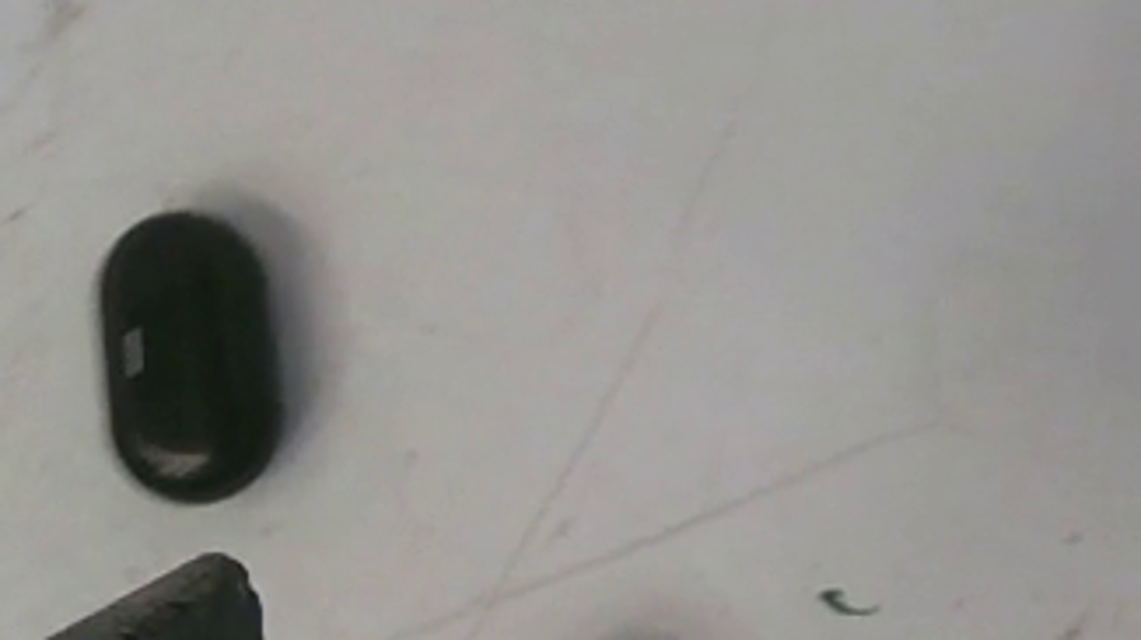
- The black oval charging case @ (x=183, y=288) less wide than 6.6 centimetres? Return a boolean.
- true
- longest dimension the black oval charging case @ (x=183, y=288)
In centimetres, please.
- about 6.6 centimetres
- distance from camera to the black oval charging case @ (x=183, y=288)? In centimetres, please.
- about 33.6 centimetres
